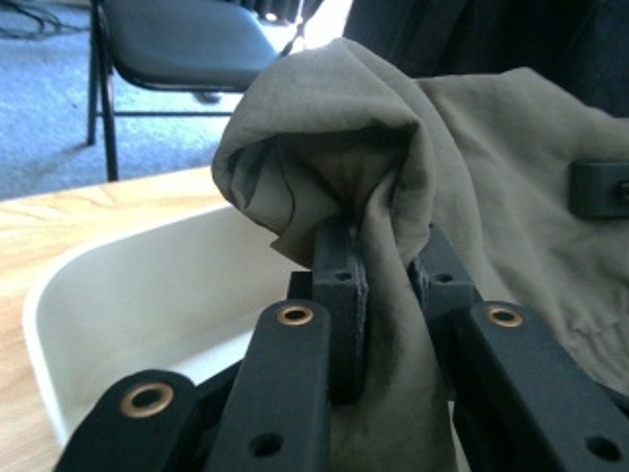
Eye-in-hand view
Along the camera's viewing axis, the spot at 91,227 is 0.305 m out.
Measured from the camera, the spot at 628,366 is 0.172 m away.
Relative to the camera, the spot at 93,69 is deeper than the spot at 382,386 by 0.828 m.
